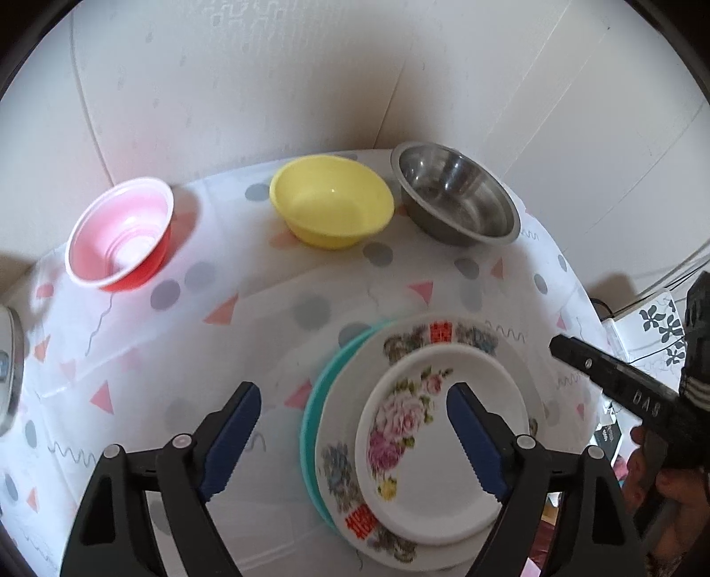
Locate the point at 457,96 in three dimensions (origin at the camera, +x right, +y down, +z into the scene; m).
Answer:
(0.185, -0.369, 0.338)

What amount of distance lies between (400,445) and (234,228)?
25.0 centimetres

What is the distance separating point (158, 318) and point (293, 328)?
12.3 cm

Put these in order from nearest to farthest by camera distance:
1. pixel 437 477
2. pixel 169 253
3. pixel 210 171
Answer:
1. pixel 437 477
2. pixel 169 253
3. pixel 210 171

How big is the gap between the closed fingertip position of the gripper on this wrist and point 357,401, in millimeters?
43

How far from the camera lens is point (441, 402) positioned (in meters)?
0.203

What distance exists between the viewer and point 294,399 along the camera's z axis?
0.187m

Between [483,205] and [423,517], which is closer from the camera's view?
[423,517]

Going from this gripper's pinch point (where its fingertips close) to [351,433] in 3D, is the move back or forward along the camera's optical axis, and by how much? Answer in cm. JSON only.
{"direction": "forward", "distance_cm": 2.7}

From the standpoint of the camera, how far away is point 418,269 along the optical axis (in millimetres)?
269

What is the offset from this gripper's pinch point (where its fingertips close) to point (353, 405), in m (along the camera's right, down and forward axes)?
(0.002, 0.026, 0.034)

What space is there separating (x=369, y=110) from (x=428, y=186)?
14.2 cm

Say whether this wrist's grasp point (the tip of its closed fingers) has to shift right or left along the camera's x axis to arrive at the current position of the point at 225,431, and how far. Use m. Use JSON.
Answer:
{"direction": "left", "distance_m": 0.040}

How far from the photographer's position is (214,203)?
0.260 metres

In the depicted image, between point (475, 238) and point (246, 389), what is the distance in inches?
9.39

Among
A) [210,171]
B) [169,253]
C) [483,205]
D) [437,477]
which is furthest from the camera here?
[483,205]

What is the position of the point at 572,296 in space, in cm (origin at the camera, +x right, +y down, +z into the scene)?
(35.0, -2.0, 32.6)

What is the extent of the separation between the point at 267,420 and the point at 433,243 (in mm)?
244

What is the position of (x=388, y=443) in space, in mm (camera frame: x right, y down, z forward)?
(27, 97, 178)

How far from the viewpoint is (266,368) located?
193 mm

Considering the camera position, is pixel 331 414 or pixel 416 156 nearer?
pixel 331 414

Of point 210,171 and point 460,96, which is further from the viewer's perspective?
point 460,96

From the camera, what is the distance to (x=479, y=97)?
354 millimetres

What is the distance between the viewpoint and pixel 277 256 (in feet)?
0.811

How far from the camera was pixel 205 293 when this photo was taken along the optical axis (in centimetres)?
21.4

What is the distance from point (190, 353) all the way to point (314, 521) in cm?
15.9

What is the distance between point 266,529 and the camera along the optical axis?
0.458 feet
